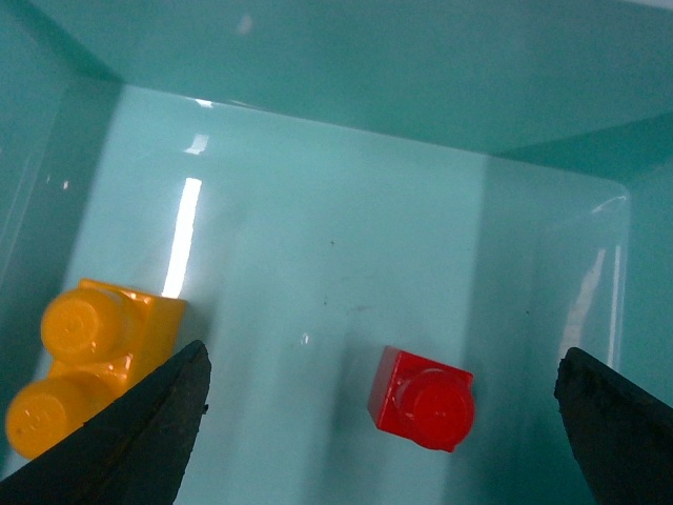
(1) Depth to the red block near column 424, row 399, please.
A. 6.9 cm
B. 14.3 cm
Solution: B
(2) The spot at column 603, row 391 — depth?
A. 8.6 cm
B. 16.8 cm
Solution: A
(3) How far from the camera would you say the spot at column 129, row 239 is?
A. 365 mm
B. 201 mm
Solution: B
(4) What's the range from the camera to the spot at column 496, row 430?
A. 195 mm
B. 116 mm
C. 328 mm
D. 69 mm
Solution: A
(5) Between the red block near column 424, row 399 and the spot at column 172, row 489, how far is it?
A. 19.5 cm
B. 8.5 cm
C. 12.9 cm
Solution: B
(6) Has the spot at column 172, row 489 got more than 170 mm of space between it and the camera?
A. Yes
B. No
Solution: B
